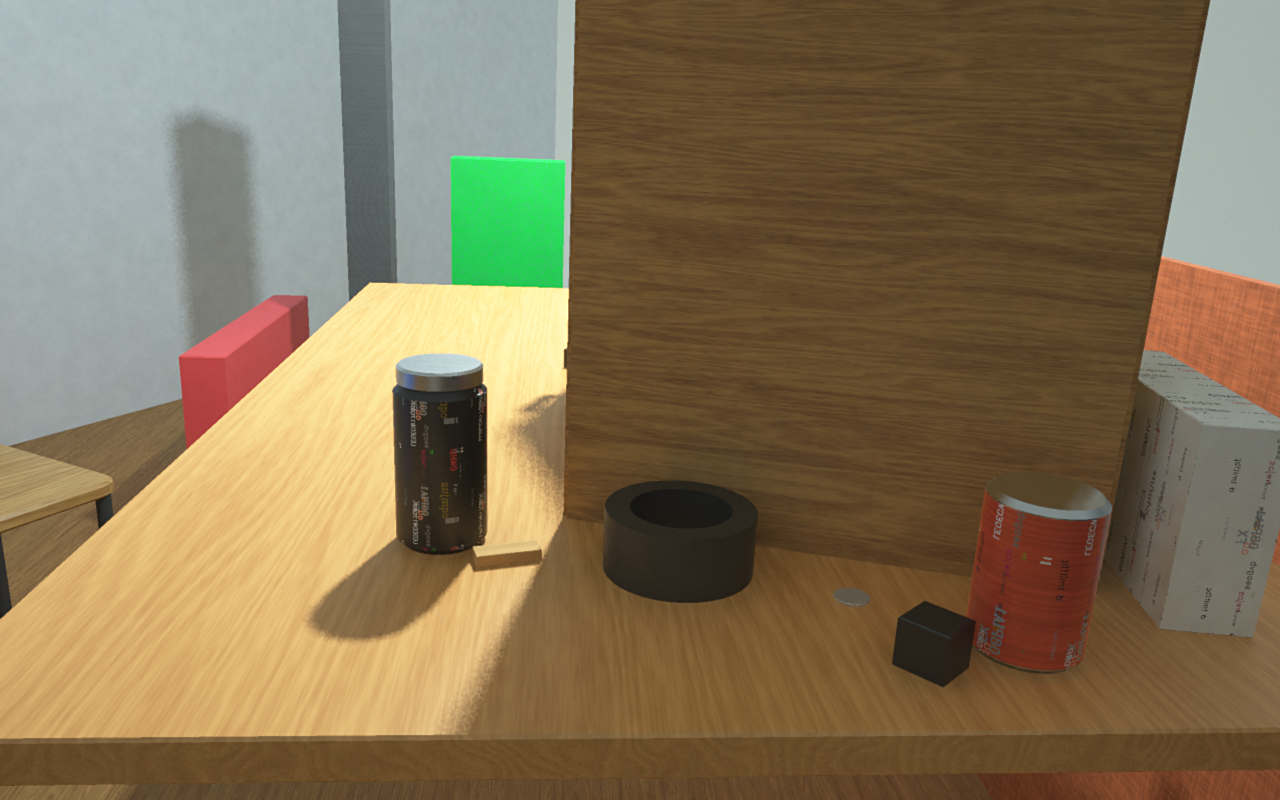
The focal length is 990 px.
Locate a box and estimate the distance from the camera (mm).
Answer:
[1196, 501], 652 mm

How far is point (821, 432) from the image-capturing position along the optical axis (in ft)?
2.446

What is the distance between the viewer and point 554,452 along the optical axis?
0.975m

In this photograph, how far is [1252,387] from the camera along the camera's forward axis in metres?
1.159

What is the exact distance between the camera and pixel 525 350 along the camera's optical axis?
1378 mm

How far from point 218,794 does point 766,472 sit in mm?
1433

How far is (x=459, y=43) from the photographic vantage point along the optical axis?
515.8 centimetres

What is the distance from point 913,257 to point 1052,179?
10.2 cm

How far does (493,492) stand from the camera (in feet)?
2.846

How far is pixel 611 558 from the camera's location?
0.710 metres

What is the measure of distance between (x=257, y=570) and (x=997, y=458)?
0.539m

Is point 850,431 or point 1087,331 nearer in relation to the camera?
point 1087,331

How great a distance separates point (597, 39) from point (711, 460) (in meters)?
0.325

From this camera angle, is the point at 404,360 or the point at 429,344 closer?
the point at 404,360

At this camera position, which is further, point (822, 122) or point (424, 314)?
point (424, 314)

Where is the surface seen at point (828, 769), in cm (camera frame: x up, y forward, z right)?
(-20.7, 55.4, 10.6)

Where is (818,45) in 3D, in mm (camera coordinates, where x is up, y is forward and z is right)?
(242, 675, 122)

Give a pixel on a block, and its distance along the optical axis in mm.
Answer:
(933, 643), 596 mm

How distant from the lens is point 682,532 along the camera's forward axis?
68.4 centimetres
